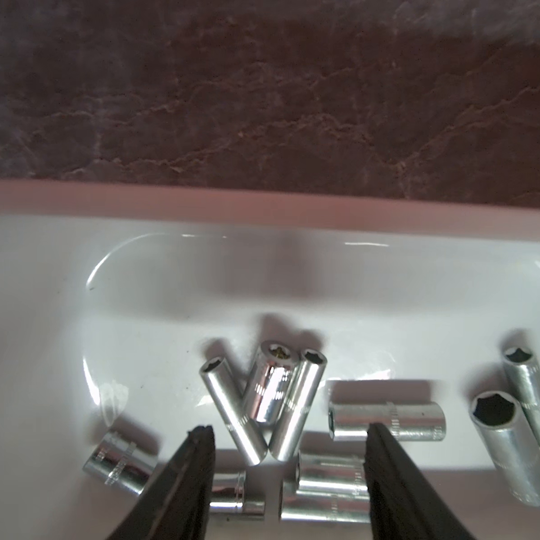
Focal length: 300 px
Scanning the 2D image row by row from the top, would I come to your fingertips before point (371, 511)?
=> yes
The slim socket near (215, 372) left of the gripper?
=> yes
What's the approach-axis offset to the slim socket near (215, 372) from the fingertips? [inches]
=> 1.2 in
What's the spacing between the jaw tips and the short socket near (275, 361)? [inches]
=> 1.2 in
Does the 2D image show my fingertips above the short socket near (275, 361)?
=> no
